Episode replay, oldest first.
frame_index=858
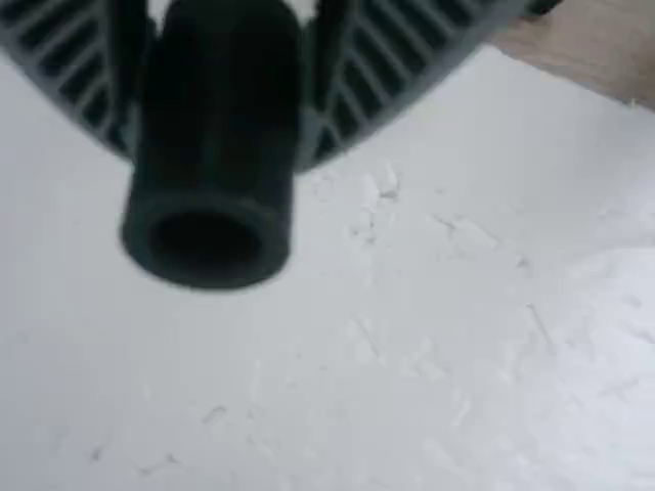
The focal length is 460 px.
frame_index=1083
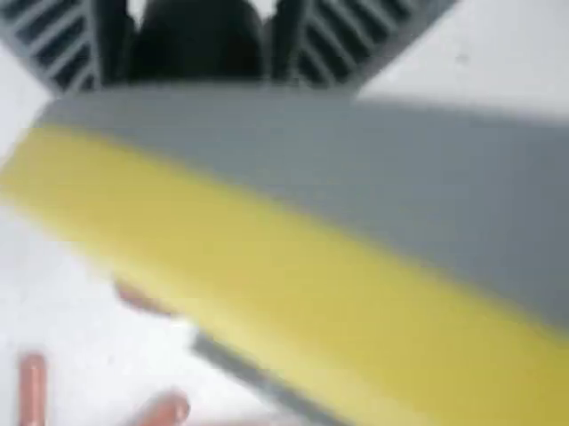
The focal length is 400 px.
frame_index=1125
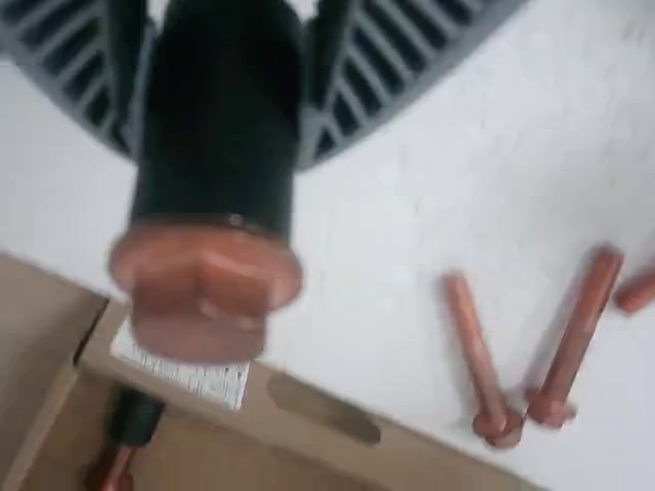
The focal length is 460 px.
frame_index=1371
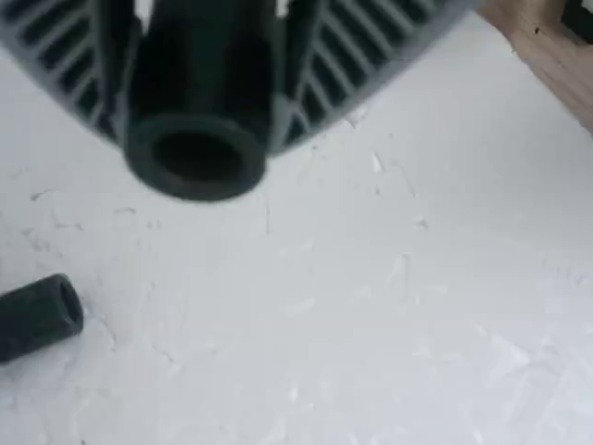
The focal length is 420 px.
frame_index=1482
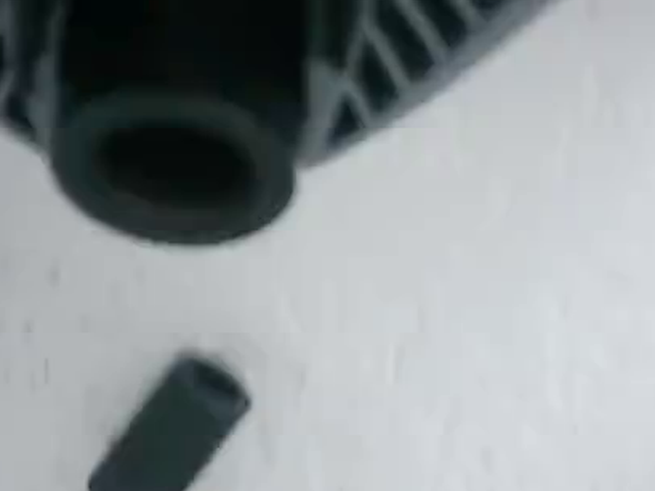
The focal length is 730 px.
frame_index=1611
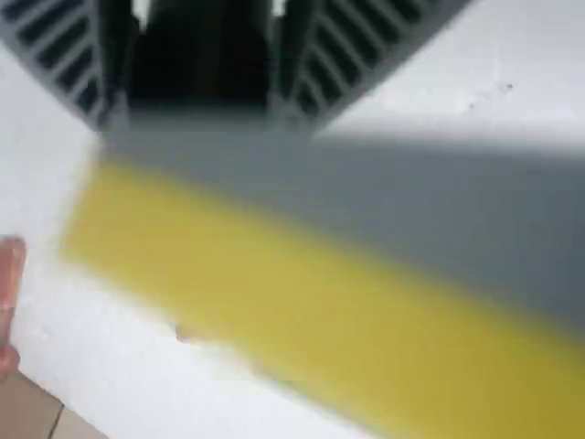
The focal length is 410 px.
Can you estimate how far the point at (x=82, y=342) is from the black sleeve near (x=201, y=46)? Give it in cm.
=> I'd say 26.6 centimeters.
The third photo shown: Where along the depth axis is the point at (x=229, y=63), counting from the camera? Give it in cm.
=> It's 10.8 centimeters away.
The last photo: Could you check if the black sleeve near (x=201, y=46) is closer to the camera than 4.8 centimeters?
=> no
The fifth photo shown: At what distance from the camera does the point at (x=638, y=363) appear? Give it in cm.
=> Approximately 27.6 centimeters.
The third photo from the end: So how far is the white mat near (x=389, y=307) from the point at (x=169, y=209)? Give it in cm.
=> About 15.3 centimeters.
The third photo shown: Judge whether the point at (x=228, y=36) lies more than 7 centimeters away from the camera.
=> yes
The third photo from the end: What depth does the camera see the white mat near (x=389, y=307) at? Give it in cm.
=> Roughly 27.5 centimeters.
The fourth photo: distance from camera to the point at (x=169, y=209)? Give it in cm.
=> The point at (x=169, y=209) sits about 24.9 centimeters away.
